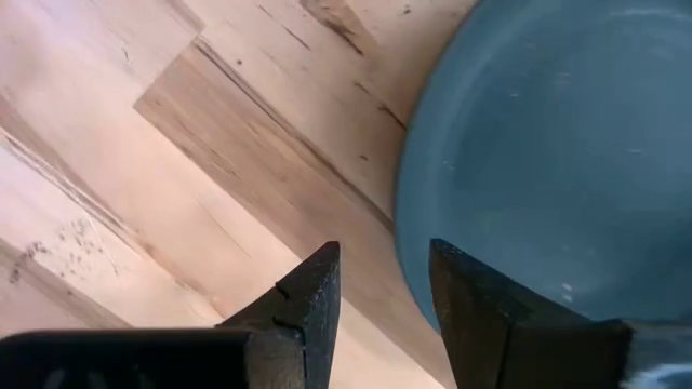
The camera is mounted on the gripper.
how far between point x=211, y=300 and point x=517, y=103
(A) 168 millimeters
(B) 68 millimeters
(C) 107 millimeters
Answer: (A) 168 millimeters
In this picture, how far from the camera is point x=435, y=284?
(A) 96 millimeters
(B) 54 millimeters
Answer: (A) 96 millimeters
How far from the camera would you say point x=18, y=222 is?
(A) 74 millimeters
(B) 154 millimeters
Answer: (B) 154 millimeters
